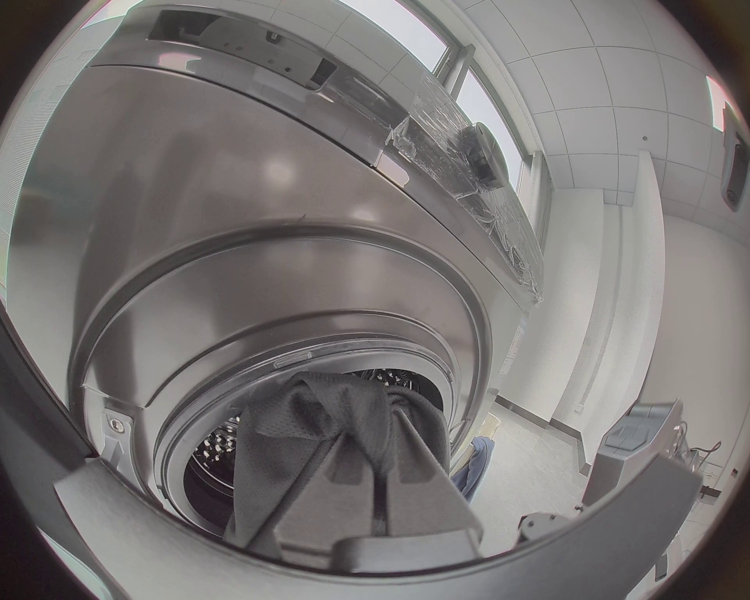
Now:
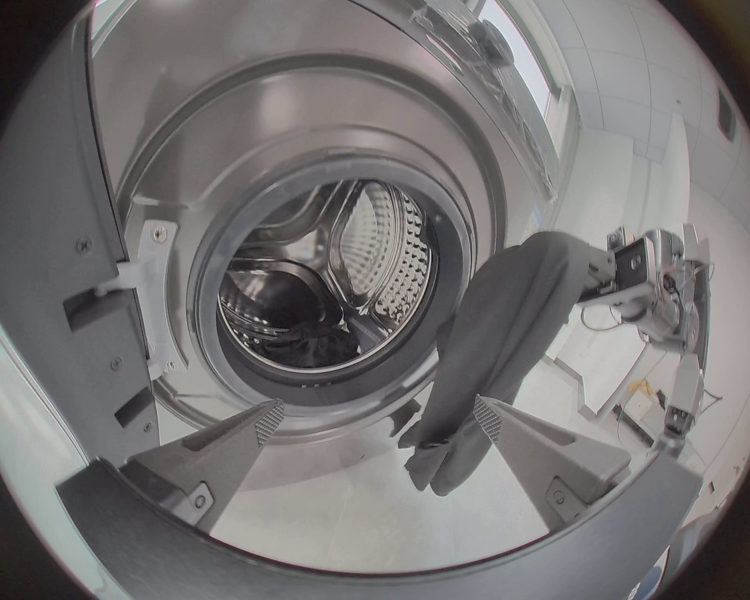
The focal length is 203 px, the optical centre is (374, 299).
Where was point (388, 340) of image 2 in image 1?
hidden
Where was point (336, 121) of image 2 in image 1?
[294, 312]
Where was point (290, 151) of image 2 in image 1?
[242, 355]
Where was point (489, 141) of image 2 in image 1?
[474, 285]
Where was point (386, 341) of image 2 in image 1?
hidden
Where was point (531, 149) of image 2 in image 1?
[518, 271]
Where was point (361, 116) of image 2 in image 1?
[324, 300]
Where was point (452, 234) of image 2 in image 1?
[431, 381]
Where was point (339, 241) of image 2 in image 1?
hidden
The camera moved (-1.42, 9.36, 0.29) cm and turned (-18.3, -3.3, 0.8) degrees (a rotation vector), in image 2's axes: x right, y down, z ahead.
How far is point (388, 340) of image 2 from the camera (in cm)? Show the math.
Same point in image 1: hidden, so can't triangulate
Depth ≈ 36.8 cm
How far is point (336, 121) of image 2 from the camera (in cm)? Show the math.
Same point in image 1: (294, 312)
Lens distortion: too large to triangulate
Depth ≈ 11.0 cm
